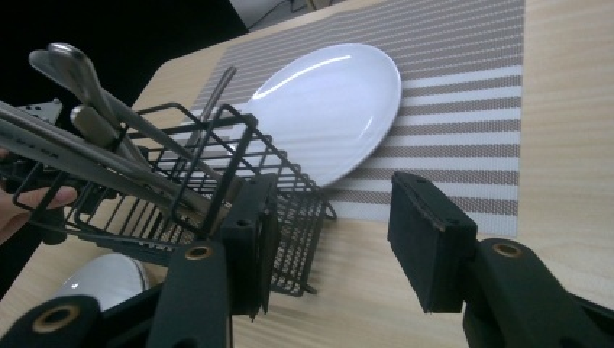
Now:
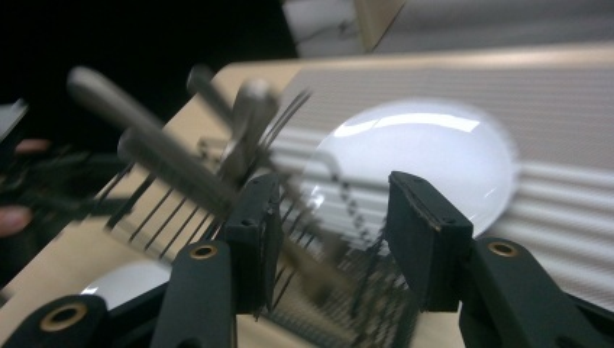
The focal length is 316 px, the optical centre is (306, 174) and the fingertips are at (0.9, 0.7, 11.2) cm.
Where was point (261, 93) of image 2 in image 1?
[66, 50]
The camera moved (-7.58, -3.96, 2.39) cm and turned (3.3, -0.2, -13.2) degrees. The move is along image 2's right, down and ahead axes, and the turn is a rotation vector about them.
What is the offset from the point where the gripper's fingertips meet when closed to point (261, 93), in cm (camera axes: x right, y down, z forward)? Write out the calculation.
Same point in image 1: (66, 50)
Lens distortion: small
With the camera's turn undone = (66, 50) rotated by (-3.3, 0.2, 13.2) degrees = (105, 21)
Shift in x = 105 − 261 = -156 px
Pixels from centre = 105 − 306 = -201 px
Depth = (focal length × move right − pixels from centre × move ahead) / shift = (316 × (-7.58) − (-201) × 2.39) / (-156) = (-2395.28 − (-480.39)) / (-156) = -1914.89 / (-156) = 12.3 cm
Right of the camera = (x − centre x) × depth / focal length = (261 − 306) × 12.3 / 316 = -1.8 cm
Down from the camera = (y − centre y) × depth / focal length = (93 − 174) × 12.3 / 316 = -3.2 cm
Offset = (right, down, depth) − fingertips = (-1.8, -3.2, 12.3) − (0.9, 0.7, 11.2) = (-2.7, -3.9, 1.1) cm
Would closing now pinch that exact spot? no
